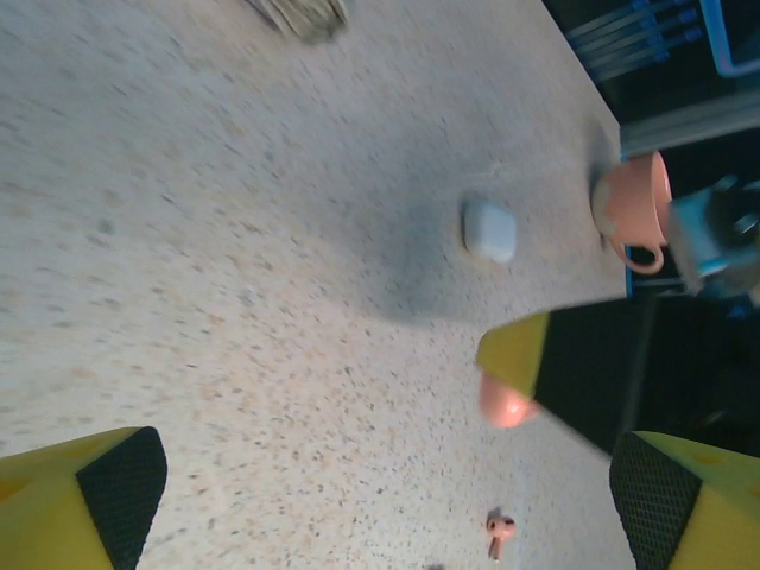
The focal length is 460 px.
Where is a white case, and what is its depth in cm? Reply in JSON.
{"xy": [489, 229], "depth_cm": 34.8}
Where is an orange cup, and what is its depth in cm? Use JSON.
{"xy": [635, 211], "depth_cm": 55.5}
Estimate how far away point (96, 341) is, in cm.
16.3
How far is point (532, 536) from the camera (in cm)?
39.9
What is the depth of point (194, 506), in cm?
18.3
